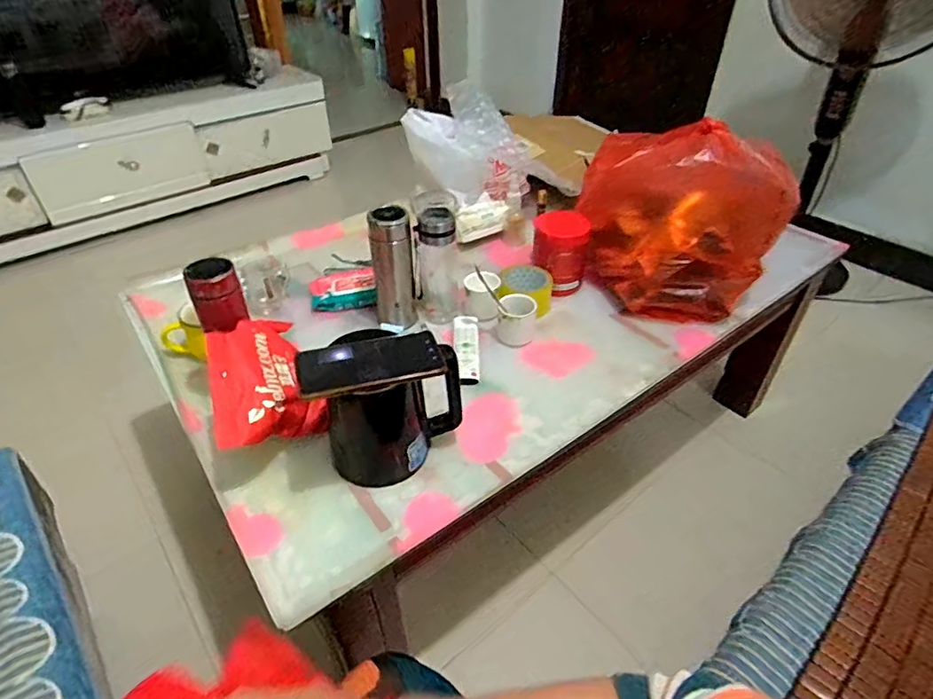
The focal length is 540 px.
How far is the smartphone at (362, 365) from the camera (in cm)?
62.3
